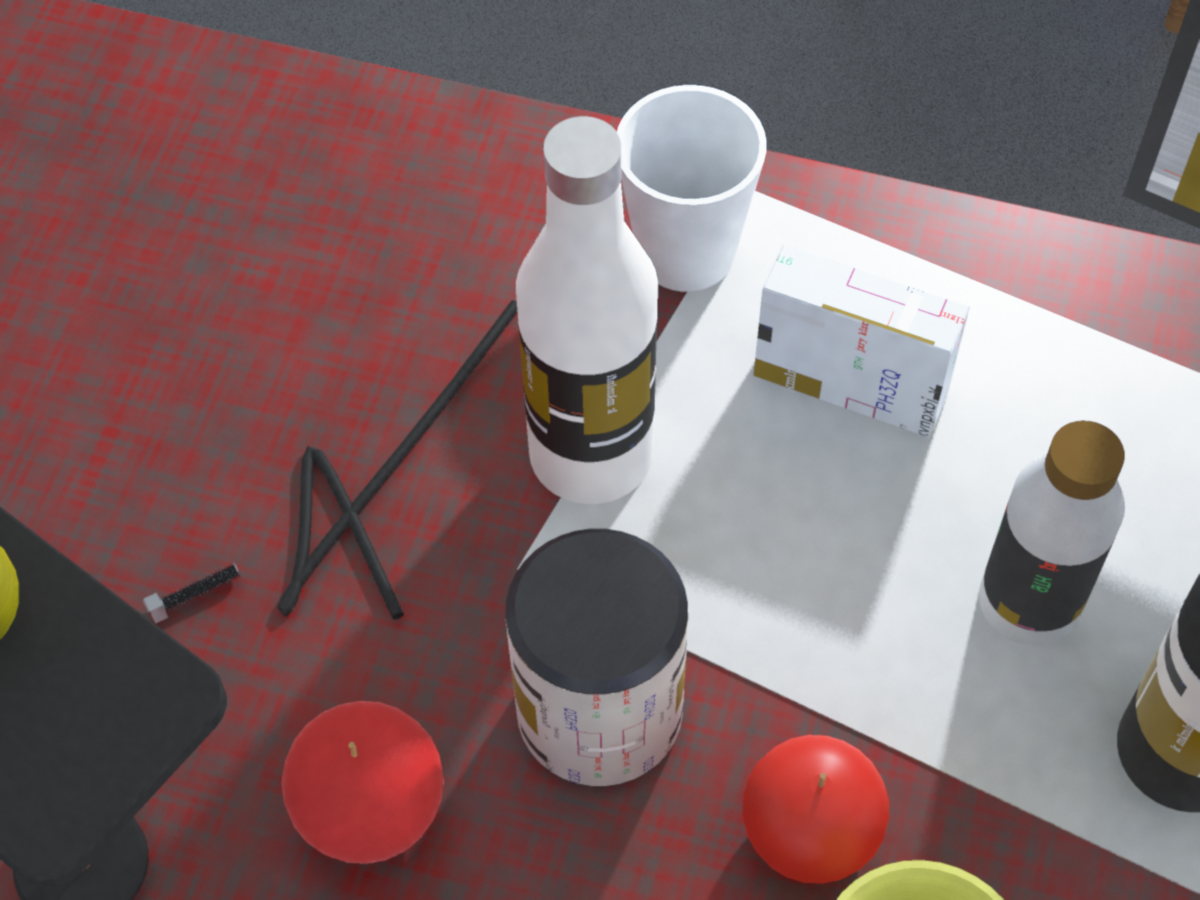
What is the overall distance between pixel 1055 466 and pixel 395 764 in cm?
29.5

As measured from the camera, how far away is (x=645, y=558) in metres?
0.833

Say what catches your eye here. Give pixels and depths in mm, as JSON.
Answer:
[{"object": "bolt", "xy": [186, 593], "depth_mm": 940}, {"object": "bottle", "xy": [1055, 535], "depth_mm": 846}]

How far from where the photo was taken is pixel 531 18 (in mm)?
2365

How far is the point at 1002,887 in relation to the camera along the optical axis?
0.875m

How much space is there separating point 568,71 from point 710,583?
4.807 ft

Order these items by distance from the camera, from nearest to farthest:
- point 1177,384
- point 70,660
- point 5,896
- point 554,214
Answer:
point 70,660
point 554,214
point 5,896
point 1177,384

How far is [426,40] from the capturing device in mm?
2350

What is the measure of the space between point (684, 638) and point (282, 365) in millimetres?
293

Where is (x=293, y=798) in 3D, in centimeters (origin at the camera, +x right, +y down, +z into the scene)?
(-12.7, 14.5, 84.8)

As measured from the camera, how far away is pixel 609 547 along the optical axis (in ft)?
2.741

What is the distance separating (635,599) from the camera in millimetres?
823

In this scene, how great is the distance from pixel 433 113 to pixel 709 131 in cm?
16.9

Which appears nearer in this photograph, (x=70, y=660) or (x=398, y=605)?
(x=70, y=660)

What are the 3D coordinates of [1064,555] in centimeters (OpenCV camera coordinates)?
(19.4, 4.4, 85.3)

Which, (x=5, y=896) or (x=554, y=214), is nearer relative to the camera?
(x=554, y=214)

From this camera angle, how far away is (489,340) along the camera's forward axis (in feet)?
3.319

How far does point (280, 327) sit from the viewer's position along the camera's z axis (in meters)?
1.024
